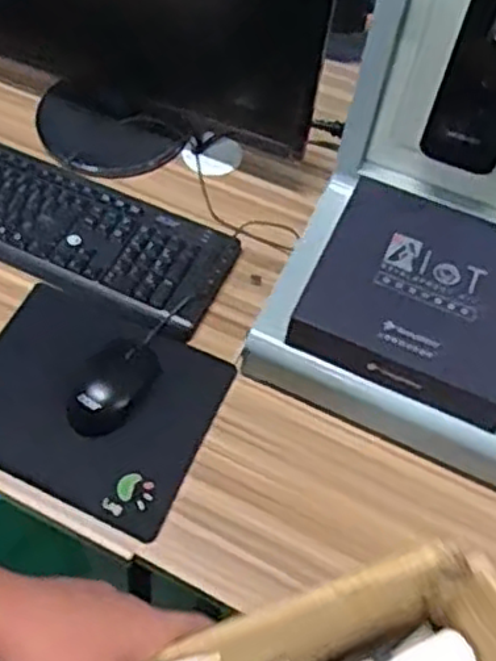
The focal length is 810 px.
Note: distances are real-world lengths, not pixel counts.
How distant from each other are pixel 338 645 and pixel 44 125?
73.5 centimetres

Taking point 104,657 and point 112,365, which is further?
point 112,365

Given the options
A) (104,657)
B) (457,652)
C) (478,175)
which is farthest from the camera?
(478,175)

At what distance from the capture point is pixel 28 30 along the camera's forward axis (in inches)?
40.44

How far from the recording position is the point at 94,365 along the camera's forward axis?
810 millimetres

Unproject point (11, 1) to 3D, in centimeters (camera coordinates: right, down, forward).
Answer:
(-30.2, -41.9, 97.3)

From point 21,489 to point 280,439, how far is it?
25.2 centimetres

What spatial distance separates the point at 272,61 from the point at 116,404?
448 mm

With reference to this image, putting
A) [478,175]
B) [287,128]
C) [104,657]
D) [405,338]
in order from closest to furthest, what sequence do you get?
[104,657] → [405,338] → [478,175] → [287,128]

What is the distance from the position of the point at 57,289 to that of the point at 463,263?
0.416 meters

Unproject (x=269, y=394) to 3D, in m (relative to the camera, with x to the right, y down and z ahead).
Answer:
(0.020, 0.064, 0.839)

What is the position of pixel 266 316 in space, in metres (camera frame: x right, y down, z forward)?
(0.017, -0.015, 0.796)

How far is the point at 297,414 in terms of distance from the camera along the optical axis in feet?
2.738

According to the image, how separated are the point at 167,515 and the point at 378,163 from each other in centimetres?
41.7

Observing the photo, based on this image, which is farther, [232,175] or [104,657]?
[232,175]

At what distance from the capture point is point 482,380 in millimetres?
739

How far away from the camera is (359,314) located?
0.760 meters

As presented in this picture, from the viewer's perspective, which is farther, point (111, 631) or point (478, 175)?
point (478, 175)

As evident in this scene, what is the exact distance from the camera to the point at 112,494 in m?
0.757

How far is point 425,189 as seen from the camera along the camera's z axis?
859mm

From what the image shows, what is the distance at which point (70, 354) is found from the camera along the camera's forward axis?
820 millimetres

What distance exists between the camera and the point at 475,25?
2.301ft

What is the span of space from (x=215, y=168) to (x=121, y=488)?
42.1 centimetres
